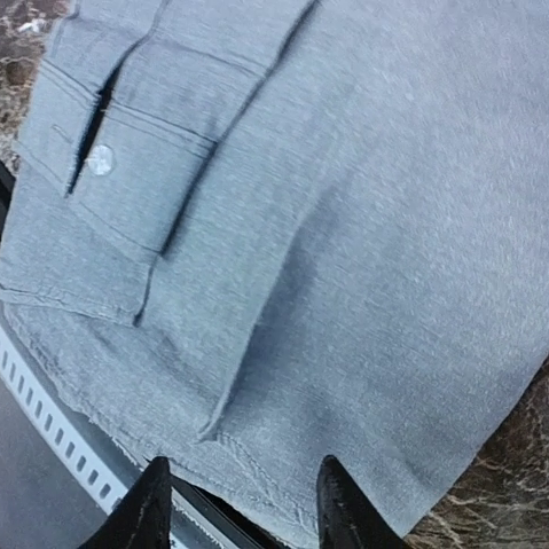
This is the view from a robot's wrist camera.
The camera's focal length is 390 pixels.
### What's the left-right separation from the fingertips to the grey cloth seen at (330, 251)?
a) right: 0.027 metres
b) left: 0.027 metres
a)

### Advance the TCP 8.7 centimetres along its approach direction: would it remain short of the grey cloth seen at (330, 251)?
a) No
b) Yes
a)

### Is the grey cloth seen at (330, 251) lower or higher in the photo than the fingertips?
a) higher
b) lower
a)

